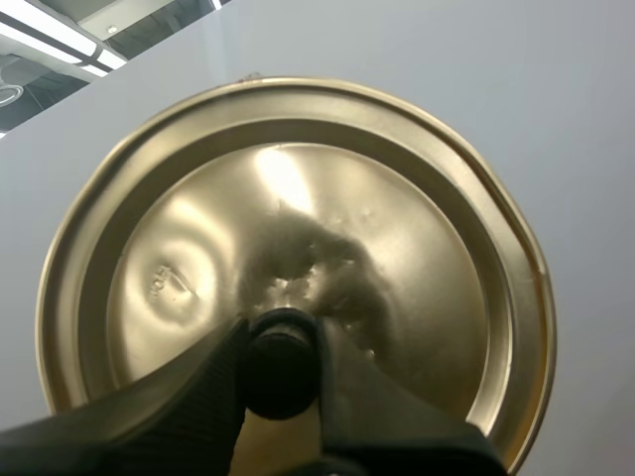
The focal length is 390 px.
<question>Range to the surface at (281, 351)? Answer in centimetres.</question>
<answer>The depth is 10.7 centimetres.</answer>
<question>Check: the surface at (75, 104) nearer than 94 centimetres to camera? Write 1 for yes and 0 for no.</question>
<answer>1</answer>
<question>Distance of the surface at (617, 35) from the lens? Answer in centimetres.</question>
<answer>Its depth is about 38.3 centimetres.</answer>
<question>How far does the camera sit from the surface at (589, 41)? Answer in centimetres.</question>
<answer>Roughly 38.4 centimetres.</answer>
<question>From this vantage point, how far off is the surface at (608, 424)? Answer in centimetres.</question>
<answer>The depth is 36.6 centimetres.</answer>
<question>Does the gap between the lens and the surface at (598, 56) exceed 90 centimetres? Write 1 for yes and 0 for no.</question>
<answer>0</answer>
